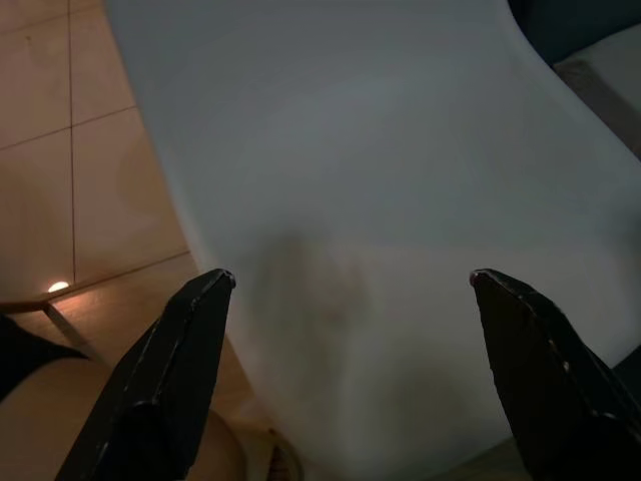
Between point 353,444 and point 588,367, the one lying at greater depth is point 353,444.
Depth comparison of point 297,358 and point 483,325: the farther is point 297,358.
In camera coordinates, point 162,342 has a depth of eight centimetres.
